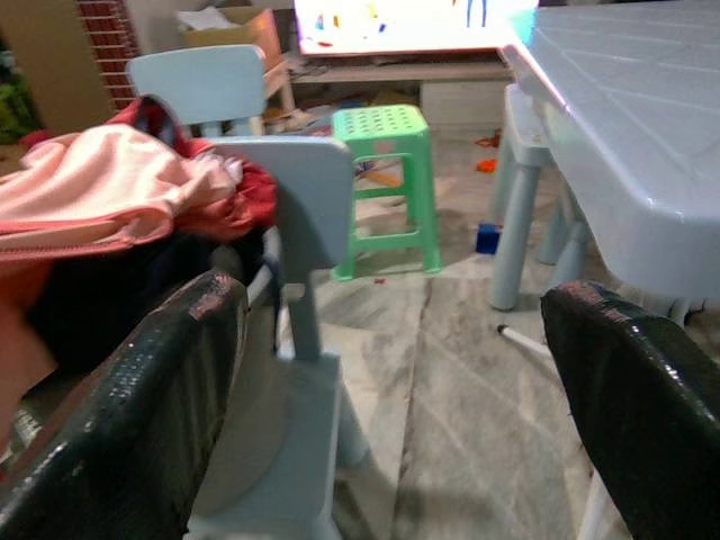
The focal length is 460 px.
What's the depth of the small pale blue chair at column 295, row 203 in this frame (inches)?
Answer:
Roughly 24.8 in.
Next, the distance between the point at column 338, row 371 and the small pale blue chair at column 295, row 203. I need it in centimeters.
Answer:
That's roughly 30.0 cm.
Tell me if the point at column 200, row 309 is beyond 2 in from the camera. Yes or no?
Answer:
Yes
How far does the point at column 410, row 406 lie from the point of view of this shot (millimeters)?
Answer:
Its depth is about 1035 mm.
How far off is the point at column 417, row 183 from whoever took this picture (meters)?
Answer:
It's roughly 1.274 m from the lens.
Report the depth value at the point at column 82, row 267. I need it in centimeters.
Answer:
The camera is 35.5 cm from the point at column 82, row 267.
